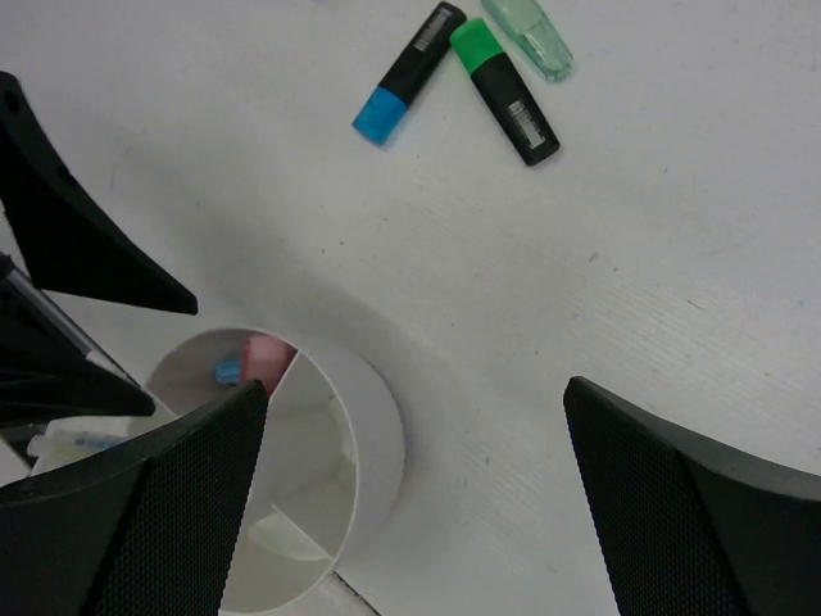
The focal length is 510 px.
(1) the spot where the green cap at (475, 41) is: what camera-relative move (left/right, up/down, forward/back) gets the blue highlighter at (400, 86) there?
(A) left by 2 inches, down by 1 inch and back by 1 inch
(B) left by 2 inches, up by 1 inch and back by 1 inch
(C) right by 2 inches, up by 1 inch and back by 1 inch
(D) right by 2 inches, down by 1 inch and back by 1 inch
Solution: C
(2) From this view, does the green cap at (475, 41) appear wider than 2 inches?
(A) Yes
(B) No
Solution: B
